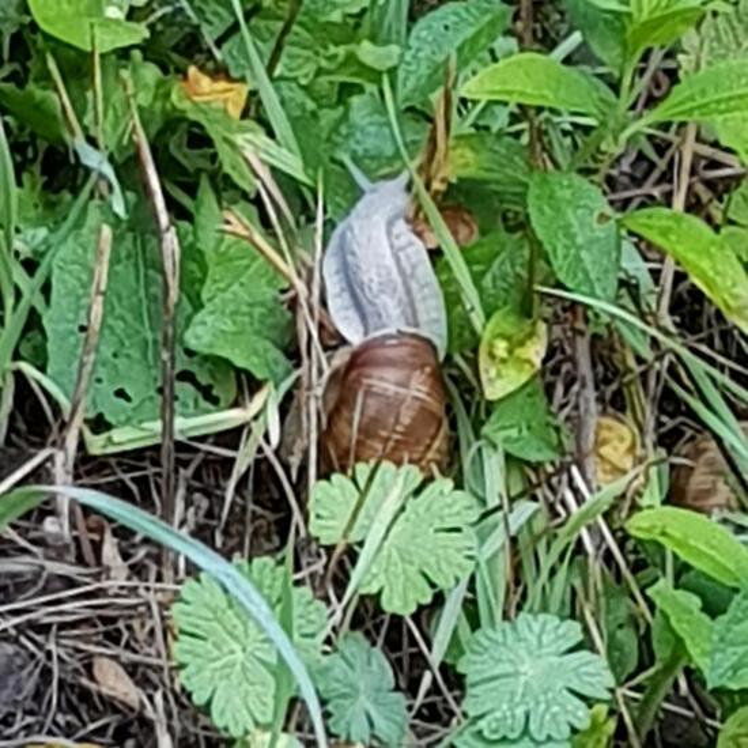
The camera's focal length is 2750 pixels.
A string stretched from the round scalloped leaf at (x=238, y=646) to the green leaf at (x=125, y=331) would measure 0.102 metres.
The range from the camera to the snail at (x=384, y=339) is 0.722 metres.
Seen from the camera, the yellow leaf at (x=510, y=352) lies at a depth of 0.725 metres.
From the thin brown twig at (x=167, y=302) to the snail at (x=384, y=339) it is 0.058 metres.
The range from the camera to the round scalloped leaf at (x=238, y=646) is 0.667 metres.
Relative to the camera, the surface at (x=101, y=582) sits at a depth of 0.702 metres.
The green leaf at (x=125, y=331) appears at a camera distance of 0.726 metres.
